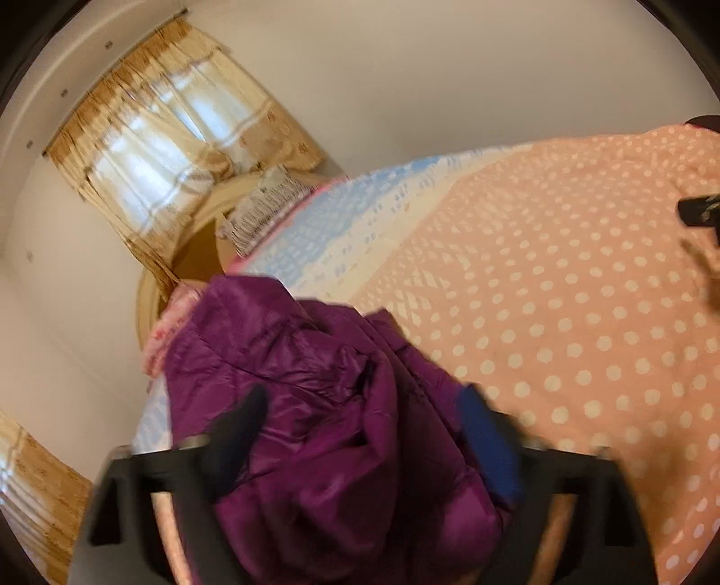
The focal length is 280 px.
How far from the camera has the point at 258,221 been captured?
1.426 m

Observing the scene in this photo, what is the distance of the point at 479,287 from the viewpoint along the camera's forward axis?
0.702 feet

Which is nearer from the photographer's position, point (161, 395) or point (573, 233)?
point (573, 233)

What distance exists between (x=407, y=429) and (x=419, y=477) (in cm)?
3.0

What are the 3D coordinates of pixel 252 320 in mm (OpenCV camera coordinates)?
(-79, 8, 190)

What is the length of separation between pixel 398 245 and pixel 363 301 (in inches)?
3.86

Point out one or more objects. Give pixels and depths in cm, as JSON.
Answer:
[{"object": "blanket", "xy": [563, 315], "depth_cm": 14.2}, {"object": "striped pillow", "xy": [266, 212], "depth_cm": 143.5}, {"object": "yellow curtain", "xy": [171, 135], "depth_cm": 118.9}, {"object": "purple jacket", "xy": [315, 383], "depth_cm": 16.6}]

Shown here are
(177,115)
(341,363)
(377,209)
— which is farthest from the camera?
(177,115)

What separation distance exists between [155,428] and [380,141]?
2124 mm

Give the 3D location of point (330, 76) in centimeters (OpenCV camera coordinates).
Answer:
(-22.4, -166.4, 145.3)

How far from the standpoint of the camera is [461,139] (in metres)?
1.302

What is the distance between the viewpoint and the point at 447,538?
0.099 metres

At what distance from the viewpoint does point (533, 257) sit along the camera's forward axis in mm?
191

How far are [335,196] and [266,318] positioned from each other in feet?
2.790

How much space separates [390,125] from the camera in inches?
64.73

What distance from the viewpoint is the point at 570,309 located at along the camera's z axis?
141mm

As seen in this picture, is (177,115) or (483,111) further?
(177,115)

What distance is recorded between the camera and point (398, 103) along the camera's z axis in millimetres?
1385
